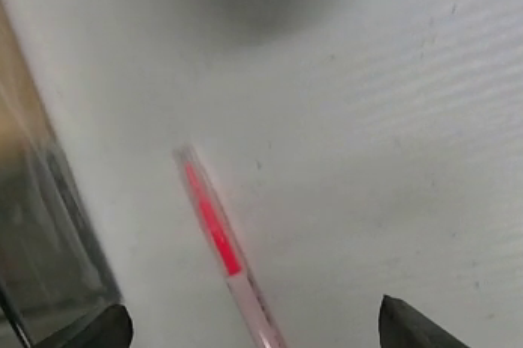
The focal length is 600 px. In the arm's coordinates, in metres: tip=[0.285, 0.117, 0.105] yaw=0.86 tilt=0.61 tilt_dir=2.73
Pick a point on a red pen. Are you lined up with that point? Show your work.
Red pen: pixel (249, 302)
Going straight down, the gripper lands at: (304, 228)
Offset right in the picture ~ -0.022 m
Offset up in the picture ~ -0.032 m
Picture right, in the arm's axes = (cos(yaw), sin(yaw)) = (cos(0.86), sin(0.86)) = (0.652, 0.758)
Picture up, in the arm's axes = (-sin(yaw), cos(yaw)) = (-0.758, 0.652)
Move = offset right * picture right + offset up * picture up = -0.022 * (0.652, 0.758) + (-0.032) * (-0.758, 0.652) = (0.010, -0.038) m
Goal = tip + move = (0.285, 0.117) + (0.010, -0.038) = (0.295, 0.079) m
Distance to move = sqrt(0.010**2 + (-0.038)**2) = 0.039 m
Lined up (within 0.02 m)? 0.039 >= 0.02, so no
